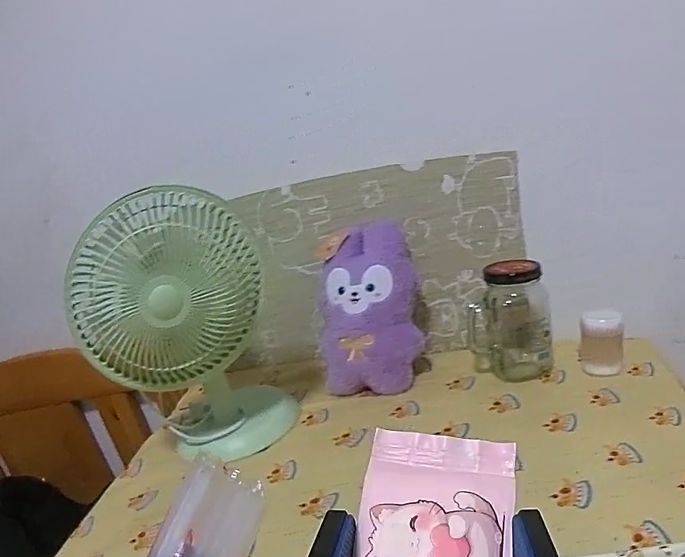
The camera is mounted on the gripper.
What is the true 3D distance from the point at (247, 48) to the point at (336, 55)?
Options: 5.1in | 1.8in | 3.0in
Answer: 5.1in
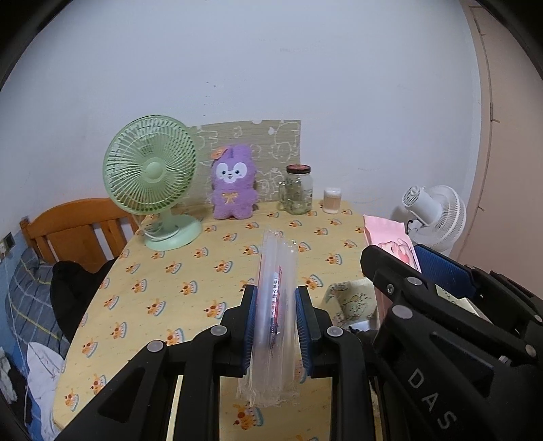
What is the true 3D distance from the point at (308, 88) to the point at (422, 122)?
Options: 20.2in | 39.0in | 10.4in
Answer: 20.2in
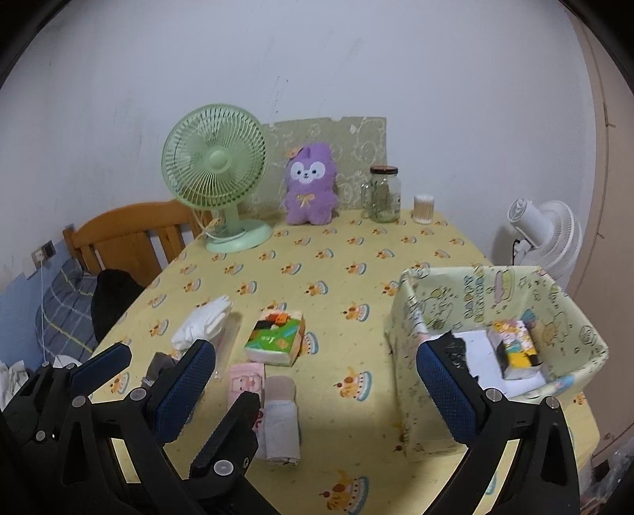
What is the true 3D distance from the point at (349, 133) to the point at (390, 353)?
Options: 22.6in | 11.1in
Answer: 22.6in
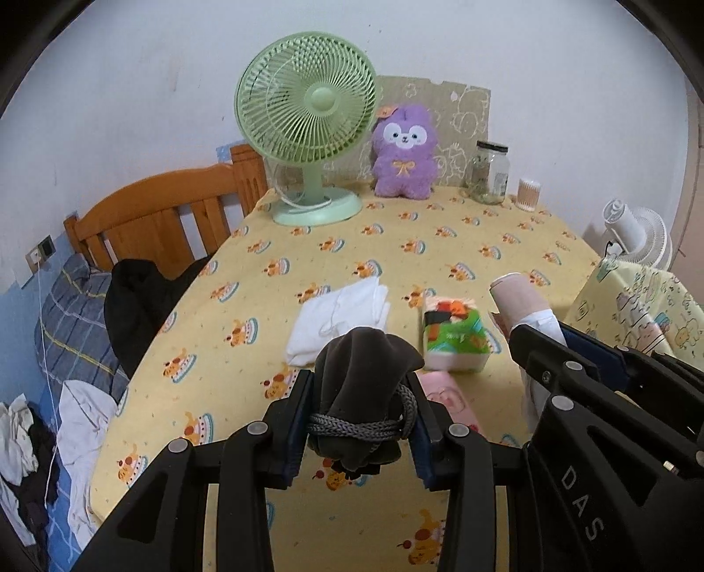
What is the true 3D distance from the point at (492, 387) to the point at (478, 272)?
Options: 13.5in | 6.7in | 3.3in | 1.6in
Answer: 6.7in
